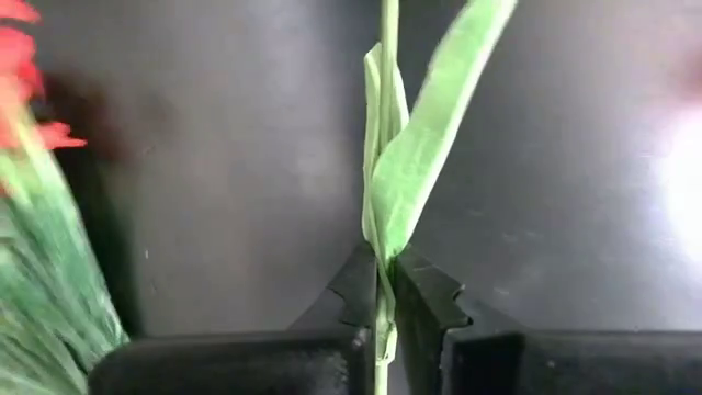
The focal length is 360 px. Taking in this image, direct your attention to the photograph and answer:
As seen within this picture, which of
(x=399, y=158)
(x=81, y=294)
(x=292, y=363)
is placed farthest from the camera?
(x=81, y=294)

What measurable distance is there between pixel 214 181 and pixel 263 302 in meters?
0.074

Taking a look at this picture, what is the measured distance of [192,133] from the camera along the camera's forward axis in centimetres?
20.4

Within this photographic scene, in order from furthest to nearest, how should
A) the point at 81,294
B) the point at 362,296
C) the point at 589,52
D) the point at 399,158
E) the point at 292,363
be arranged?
1. the point at 589,52
2. the point at 81,294
3. the point at 399,158
4. the point at 362,296
5. the point at 292,363

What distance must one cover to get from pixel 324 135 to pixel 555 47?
156 mm

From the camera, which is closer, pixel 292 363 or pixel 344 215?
pixel 292 363

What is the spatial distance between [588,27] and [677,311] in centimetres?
18.5

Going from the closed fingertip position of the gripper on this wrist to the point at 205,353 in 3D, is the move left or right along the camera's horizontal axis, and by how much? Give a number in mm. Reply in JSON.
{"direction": "left", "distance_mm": 25}

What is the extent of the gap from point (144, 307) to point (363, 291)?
175 millimetres

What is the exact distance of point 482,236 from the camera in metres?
0.210

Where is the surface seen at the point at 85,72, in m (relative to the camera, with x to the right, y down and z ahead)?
(-0.158, -0.072, 0.203)

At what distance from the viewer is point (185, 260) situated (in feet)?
0.650

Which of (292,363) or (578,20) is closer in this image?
(292,363)

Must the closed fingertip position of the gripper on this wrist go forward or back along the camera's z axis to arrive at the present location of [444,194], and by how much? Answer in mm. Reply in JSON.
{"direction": "forward", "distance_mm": 101}

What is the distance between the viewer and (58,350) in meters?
0.182

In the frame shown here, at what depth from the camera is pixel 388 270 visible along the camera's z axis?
9.1 cm

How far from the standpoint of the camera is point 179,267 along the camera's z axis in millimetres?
198

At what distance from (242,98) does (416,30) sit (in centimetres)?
11.3

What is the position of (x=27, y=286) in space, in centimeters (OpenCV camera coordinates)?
(-16.5, 4.5, 17.6)

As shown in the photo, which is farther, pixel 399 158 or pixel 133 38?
pixel 133 38

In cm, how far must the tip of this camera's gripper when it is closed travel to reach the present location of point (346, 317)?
4.9

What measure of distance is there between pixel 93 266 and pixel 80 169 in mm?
55

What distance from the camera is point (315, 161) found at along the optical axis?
8.15 inches

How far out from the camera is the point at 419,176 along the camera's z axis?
0.102m

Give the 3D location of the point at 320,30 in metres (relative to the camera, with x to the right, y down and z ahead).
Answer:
(-0.022, -0.101, 0.214)

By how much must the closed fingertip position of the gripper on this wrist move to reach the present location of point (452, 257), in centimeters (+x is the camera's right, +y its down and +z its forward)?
(4.5, 1.6, 9.9)

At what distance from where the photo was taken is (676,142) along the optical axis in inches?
8.78
